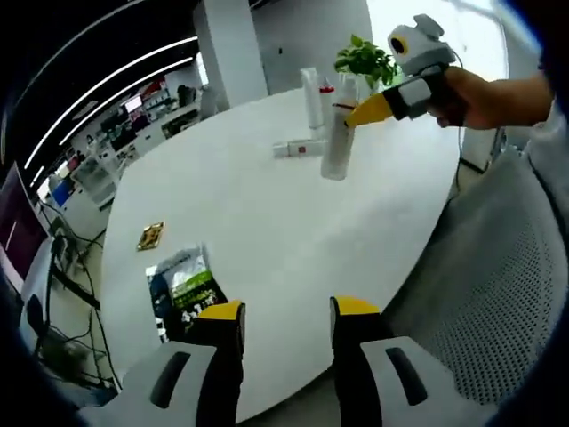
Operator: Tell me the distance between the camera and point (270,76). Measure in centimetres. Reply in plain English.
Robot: The distance from the camera to point (270,76) comes out to 288.8 cm.
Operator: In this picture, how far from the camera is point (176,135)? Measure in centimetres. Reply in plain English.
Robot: From the viewpoint of this photo, point (176,135) is 86.5 cm away.
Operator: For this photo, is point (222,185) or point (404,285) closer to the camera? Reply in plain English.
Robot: Between point (222,185) and point (404,285), the one that comes first in depth is point (404,285).
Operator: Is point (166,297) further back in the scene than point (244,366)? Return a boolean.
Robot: true
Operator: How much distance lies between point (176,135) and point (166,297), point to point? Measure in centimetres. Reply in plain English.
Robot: Measured point to point, point (176,135) and point (166,297) are 98.1 cm apart.
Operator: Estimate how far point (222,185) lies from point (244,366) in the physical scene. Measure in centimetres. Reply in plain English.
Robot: The straight-line distance between point (244,366) and point (222,185) is 32.6 cm.
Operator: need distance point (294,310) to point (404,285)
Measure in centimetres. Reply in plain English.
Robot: The direct distance between point (294,310) and point (404,285) works out to 12.7 cm.
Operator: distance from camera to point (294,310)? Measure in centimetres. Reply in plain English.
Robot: The image puts point (294,310) at a depth of 18.0 cm.
